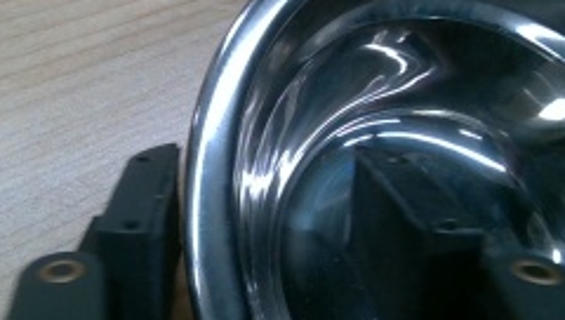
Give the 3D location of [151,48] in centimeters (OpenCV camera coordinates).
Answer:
(-3.5, -3.0, 13.2)

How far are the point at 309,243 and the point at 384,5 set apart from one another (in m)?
0.048

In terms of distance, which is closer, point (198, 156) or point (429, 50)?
point (198, 156)

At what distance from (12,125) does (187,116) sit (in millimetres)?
41

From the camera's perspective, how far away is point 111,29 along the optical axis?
0.424 feet

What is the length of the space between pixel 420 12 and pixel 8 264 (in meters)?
0.099

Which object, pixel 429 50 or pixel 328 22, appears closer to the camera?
pixel 328 22

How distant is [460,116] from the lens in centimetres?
12.8

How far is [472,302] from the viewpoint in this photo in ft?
0.244

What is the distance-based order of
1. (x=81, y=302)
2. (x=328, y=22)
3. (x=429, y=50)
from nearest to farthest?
(x=81, y=302) < (x=328, y=22) < (x=429, y=50)

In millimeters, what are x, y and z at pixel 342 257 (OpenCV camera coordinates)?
(12, 20, 105)

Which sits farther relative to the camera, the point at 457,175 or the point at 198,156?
the point at 457,175

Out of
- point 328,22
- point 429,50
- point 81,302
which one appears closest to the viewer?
point 81,302

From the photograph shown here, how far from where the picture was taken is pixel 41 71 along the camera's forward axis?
11.8 cm

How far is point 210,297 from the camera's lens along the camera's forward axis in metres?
0.067

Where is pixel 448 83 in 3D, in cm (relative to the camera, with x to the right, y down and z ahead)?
(3.8, -1.8, 12.3)

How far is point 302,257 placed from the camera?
0.102 m

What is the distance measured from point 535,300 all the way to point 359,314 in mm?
41

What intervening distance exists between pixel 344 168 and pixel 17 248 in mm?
73

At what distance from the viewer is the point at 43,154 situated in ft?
0.366

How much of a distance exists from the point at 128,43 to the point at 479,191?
95mm

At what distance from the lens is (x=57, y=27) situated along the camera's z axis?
0.407ft

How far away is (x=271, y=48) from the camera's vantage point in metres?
0.079
